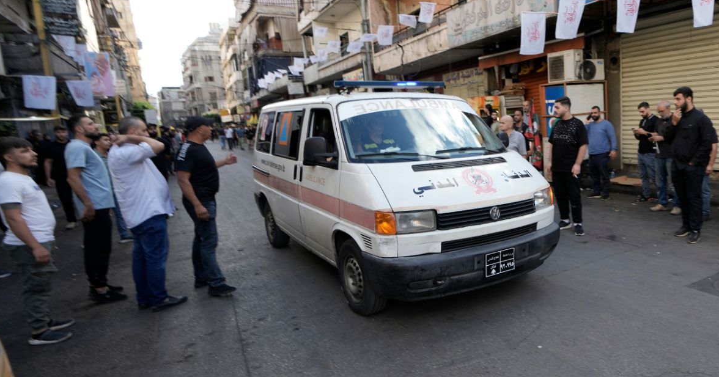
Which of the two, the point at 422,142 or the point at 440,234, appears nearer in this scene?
the point at 440,234

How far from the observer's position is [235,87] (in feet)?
178

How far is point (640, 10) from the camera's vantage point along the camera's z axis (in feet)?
30.7

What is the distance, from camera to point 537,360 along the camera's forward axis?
2.98m

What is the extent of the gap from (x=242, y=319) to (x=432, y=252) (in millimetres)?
1973

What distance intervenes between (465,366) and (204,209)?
2.87 meters

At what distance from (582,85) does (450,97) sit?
23.2 feet

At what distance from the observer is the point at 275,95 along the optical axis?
3929 centimetres

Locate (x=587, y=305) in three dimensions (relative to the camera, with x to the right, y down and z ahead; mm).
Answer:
(2072, 1060, 3773)

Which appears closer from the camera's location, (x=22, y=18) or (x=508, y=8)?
(x=508, y=8)

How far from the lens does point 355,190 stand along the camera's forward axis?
365 cm

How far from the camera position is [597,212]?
23.8ft

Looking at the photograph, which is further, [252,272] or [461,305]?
[252,272]

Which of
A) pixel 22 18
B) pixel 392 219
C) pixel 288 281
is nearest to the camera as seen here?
pixel 392 219

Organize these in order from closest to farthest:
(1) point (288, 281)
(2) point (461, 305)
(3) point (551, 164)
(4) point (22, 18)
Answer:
(2) point (461, 305) → (1) point (288, 281) → (3) point (551, 164) → (4) point (22, 18)

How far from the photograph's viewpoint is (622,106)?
10.4 metres

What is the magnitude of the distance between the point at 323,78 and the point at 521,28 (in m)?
16.2

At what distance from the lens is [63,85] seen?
1644cm

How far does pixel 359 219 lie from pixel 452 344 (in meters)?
1.25

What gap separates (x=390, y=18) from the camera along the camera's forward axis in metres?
19.3

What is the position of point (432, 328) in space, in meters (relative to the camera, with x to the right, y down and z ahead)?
(0.62, 1.20, 3.55)

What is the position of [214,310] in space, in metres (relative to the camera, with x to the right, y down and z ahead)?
(-1.49, 1.25, 4.27)

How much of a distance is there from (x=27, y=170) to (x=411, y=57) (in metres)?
13.9
